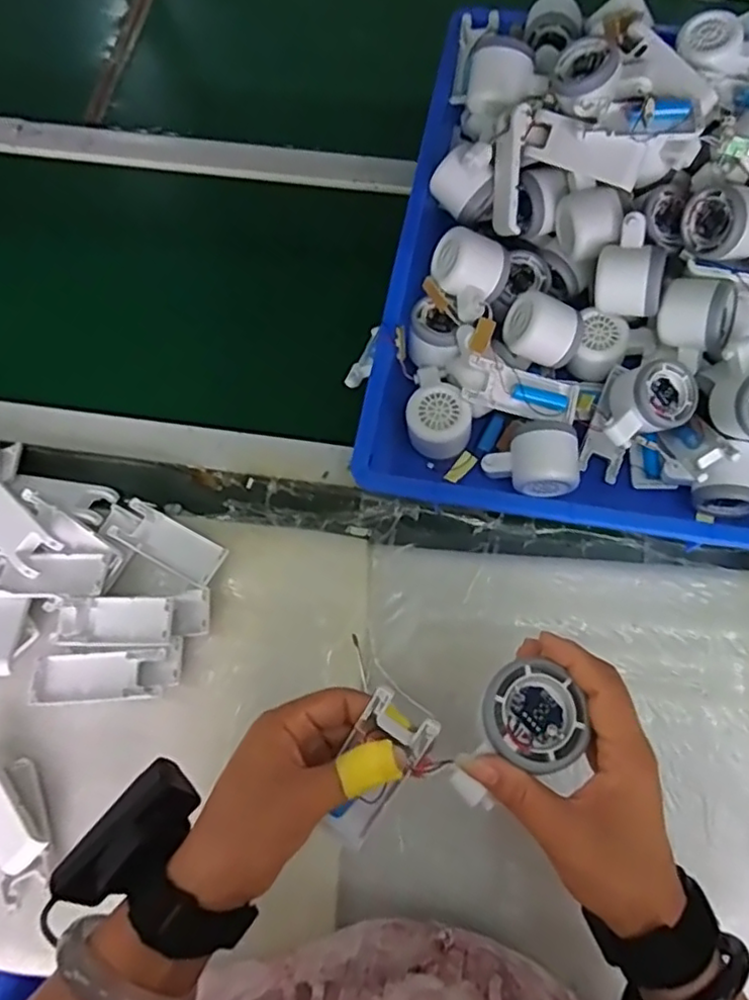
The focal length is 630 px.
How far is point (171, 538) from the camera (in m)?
0.547
